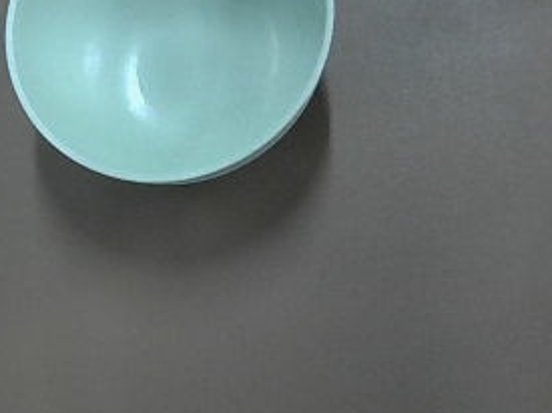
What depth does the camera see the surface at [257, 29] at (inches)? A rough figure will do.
The camera is 16 inches from the surface at [257, 29].
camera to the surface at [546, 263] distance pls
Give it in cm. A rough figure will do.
Somewhere near 38 centimetres.
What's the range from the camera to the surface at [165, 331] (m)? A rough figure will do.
The camera is 0.40 metres from the surface at [165, 331].
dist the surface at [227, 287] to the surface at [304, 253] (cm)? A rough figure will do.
roughly 4 centimetres
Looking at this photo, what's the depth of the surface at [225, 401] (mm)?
It's about 390 millimetres away.
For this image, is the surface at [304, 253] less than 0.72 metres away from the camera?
yes
